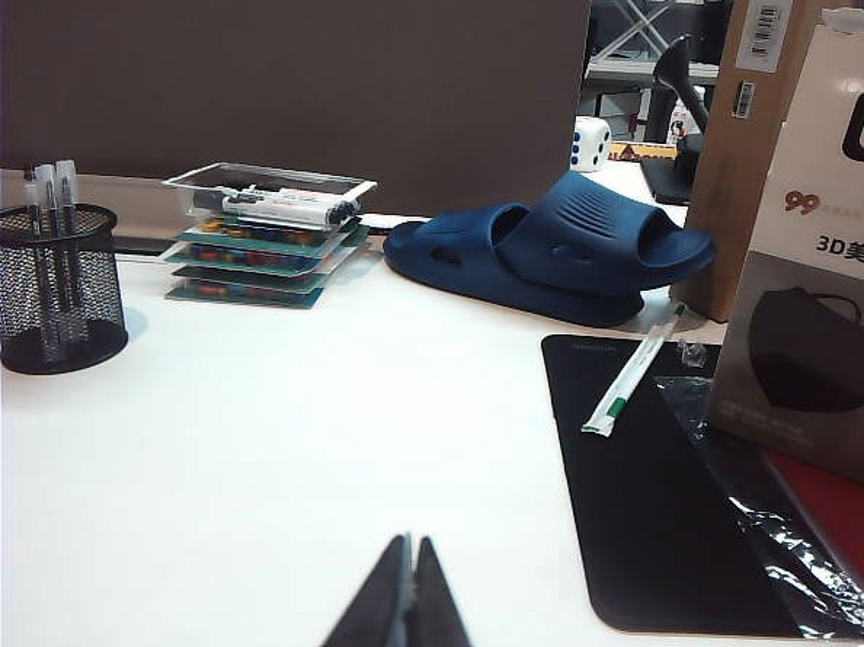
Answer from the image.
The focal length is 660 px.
finger-to-mask box at (844, 240) gap (centimeters): 34.0
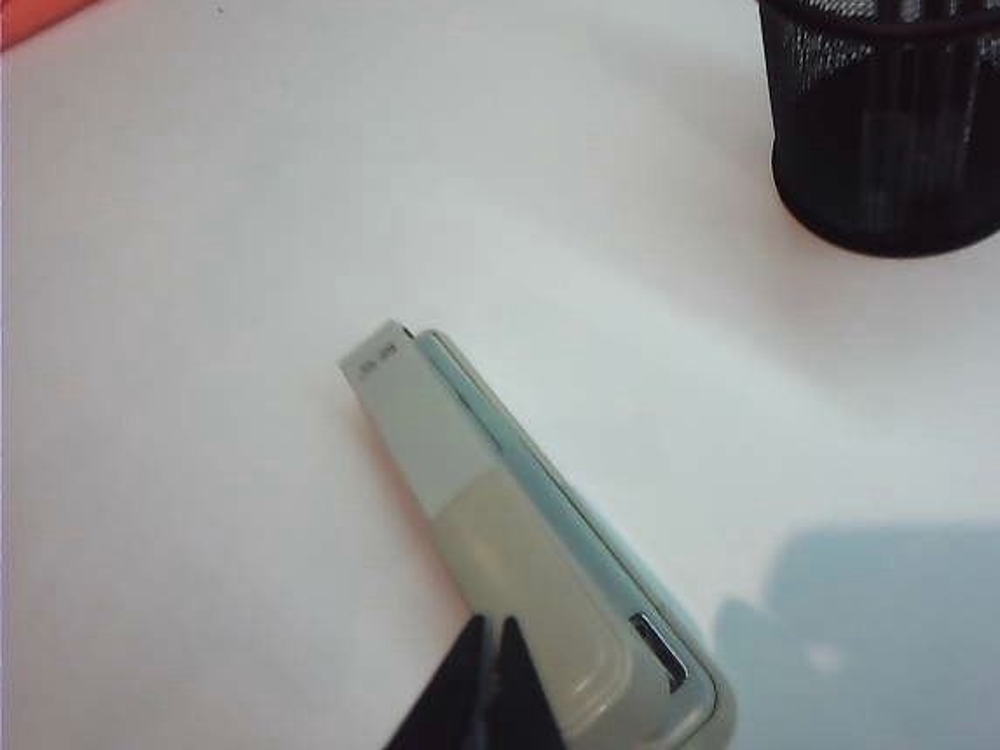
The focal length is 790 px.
finger-to-stapler at (526, 524) gap (centimeters): 9.6
